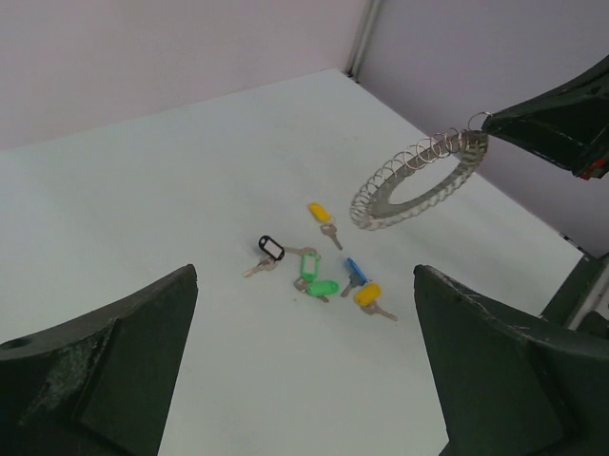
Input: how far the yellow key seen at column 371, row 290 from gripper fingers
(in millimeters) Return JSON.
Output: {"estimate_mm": 405}
